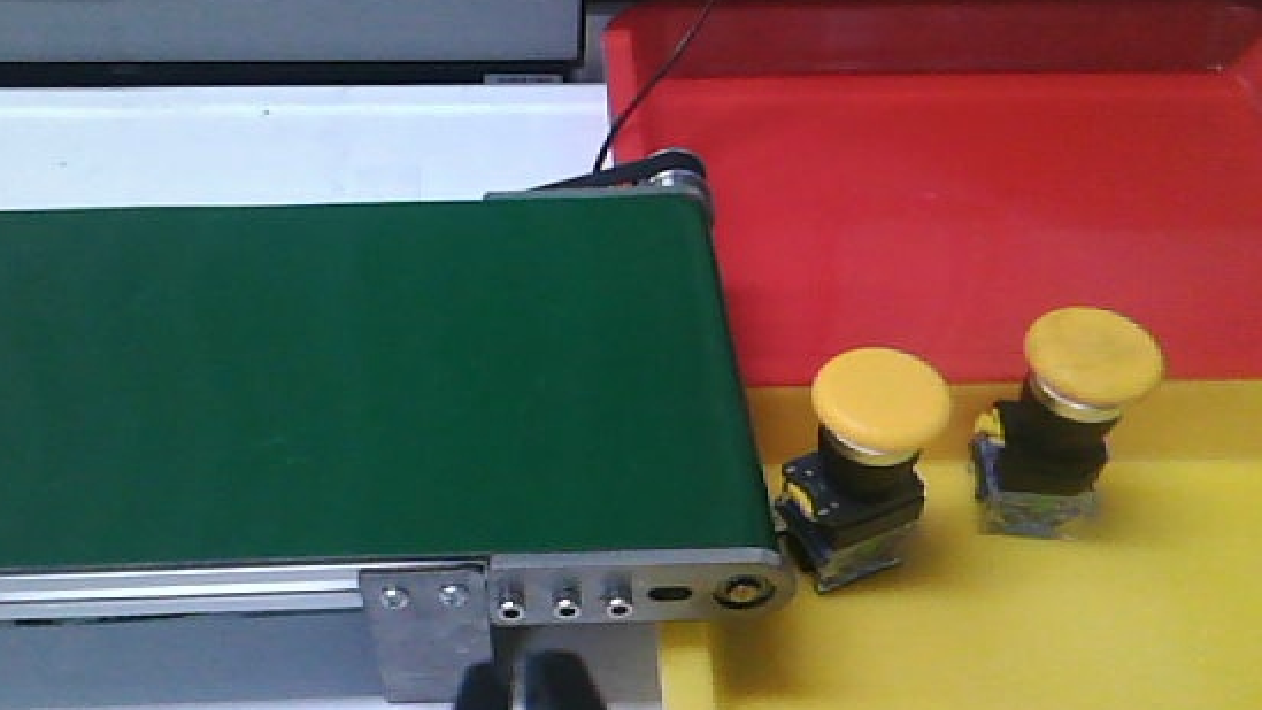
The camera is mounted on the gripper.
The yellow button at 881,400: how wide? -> Around 37 mm
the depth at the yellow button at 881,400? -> Around 316 mm
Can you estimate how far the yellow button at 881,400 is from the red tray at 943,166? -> Around 241 mm
